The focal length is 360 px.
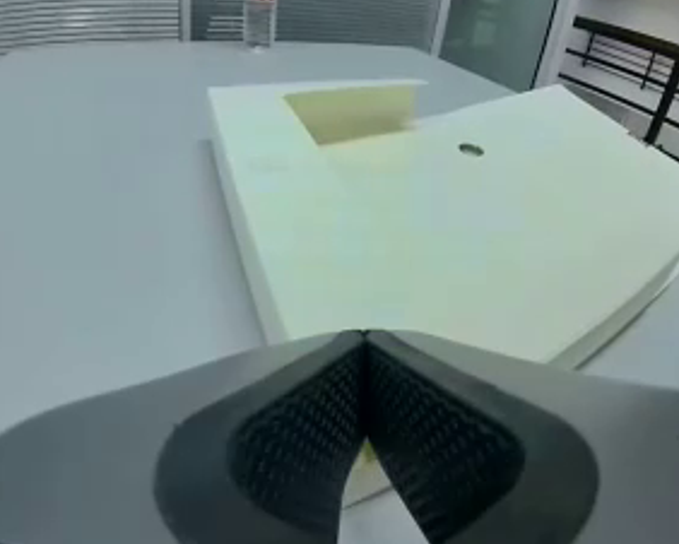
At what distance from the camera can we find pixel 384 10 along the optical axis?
3.913 ft

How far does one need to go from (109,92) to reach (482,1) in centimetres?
184.4

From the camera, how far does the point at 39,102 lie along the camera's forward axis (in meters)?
0.352

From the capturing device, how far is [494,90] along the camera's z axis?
0.615 m

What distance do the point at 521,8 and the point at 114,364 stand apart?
2.256 meters

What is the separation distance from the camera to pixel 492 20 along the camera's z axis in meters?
1.501

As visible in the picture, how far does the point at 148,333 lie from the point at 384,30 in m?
1.514

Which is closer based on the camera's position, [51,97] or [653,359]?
[653,359]

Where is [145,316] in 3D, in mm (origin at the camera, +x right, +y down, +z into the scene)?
(-101, 27, 186)

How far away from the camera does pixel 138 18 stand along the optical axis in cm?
89.2

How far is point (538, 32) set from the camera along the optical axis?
5.300 feet

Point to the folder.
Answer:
(444, 225)

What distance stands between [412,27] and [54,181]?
1535 mm

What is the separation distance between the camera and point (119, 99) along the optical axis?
14.99 inches

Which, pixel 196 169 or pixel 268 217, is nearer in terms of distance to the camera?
pixel 268 217

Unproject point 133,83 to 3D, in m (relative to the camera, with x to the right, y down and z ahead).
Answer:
(-0.301, -0.249, 0.429)

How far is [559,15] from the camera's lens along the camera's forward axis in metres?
1.477

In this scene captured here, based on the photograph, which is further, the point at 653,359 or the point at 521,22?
the point at 521,22
